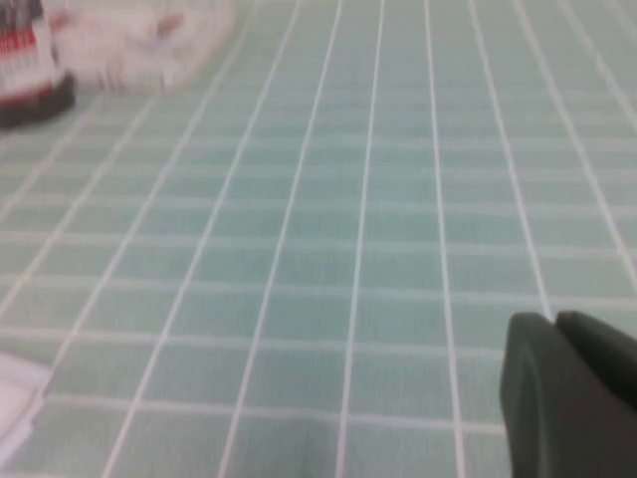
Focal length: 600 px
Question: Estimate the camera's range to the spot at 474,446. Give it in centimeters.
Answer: I'd estimate 24.5 cm.

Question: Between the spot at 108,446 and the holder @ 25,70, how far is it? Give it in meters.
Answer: Estimated: 0.345 m.

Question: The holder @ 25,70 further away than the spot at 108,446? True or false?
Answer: True.

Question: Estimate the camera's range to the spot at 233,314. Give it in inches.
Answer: I'd say 12.3 in.

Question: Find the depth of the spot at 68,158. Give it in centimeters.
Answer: Maybe 44.9 cm.

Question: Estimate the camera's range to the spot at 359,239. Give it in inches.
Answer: Approximately 13.9 in.

